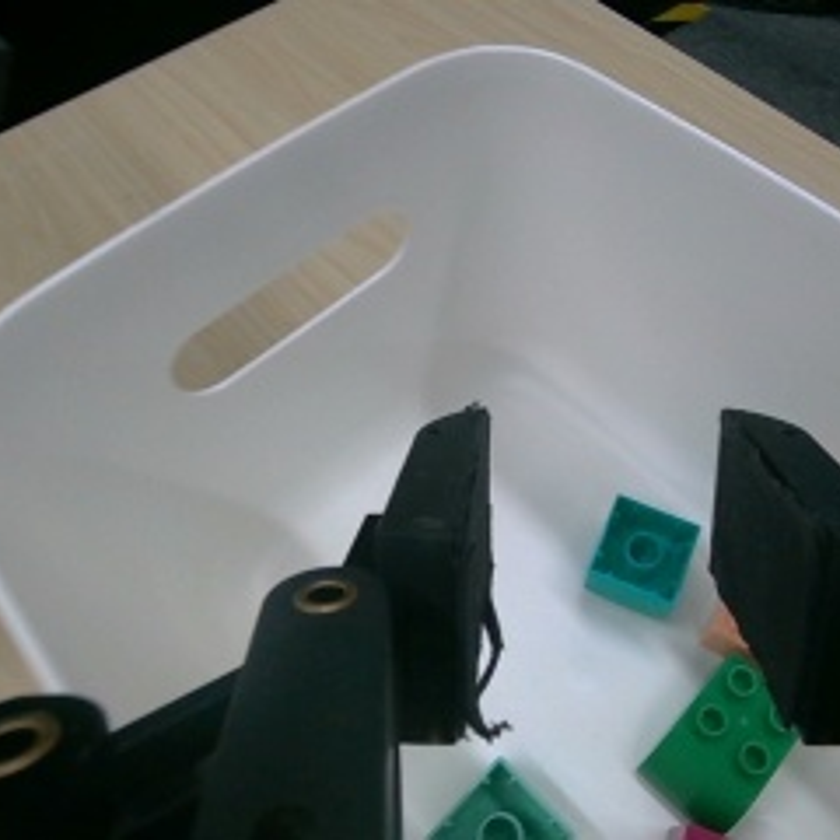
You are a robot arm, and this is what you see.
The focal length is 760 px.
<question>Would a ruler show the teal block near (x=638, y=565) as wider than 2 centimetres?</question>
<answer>Yes.</answer>
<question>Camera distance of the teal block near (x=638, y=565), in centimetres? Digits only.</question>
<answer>26.7</answer>
